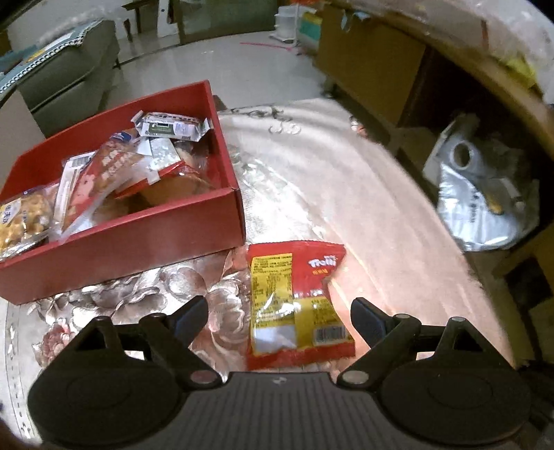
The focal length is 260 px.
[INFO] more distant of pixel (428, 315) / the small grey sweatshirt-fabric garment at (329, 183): no small grey sweatshirt-fabric garment in view
[INFO] pixel of the red box: (138, 228)
[INFO] the flowered tablecloth at (166, 283) depth (from camera): 196 millimetres
[INFO] silver plastic bag pixel: (485, 193)
